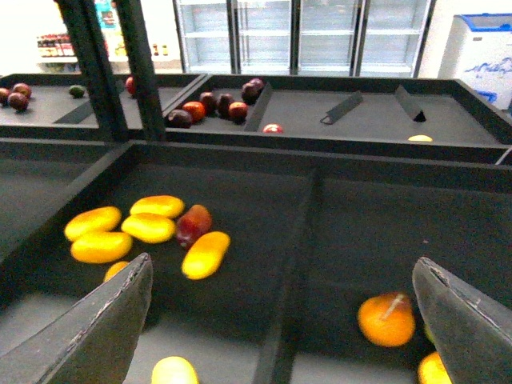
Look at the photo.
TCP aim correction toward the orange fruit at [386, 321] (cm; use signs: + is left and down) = -18, 31
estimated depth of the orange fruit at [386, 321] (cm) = 45
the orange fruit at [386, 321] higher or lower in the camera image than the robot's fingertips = lower
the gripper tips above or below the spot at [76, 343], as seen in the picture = above
